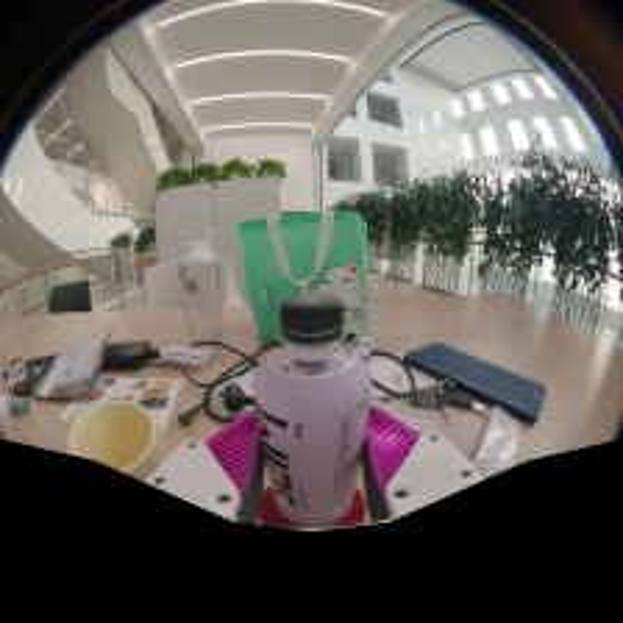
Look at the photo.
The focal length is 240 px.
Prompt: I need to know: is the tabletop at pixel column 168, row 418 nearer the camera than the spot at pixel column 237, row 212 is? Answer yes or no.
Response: Yes.

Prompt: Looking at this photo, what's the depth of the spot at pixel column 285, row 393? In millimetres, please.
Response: 88 mm.

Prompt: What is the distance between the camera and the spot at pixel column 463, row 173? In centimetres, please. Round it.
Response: 203 cm.

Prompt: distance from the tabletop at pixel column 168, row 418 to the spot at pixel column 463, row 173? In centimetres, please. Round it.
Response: 310 cm.

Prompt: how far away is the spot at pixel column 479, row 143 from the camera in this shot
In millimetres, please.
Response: 3293 mm.

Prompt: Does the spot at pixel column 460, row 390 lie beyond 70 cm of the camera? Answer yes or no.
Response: No.

